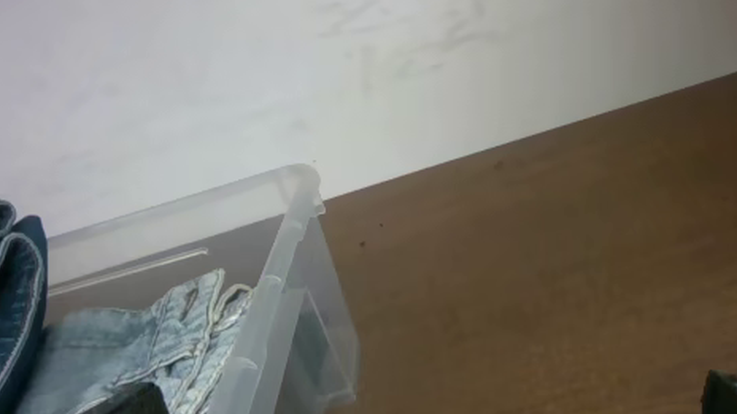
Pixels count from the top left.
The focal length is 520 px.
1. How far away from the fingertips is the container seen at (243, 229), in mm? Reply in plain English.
Straight-line range from the fingertips to the container seen at (243, 229): 279 mm.
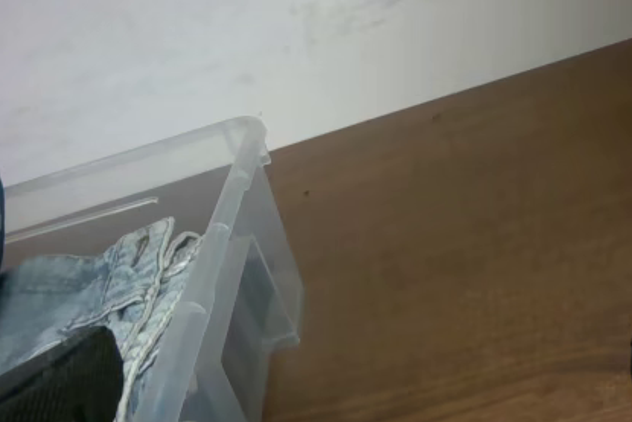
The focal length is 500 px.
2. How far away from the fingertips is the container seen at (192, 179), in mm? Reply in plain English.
Straight-line range from the fingertips to the container seen at (192, 179): 282 mm.
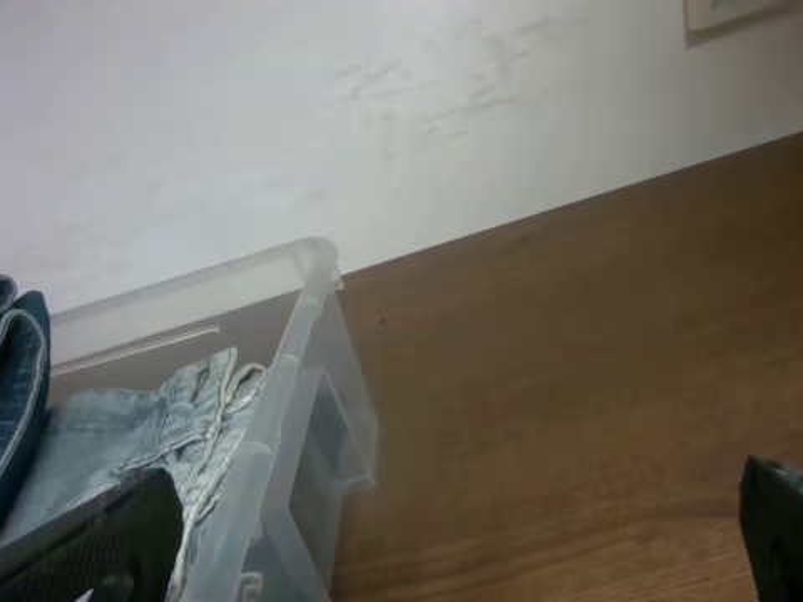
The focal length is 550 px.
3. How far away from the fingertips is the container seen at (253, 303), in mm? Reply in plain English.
Straight-line range from the fingertips to the container seen at (253, 303): 288 mm.
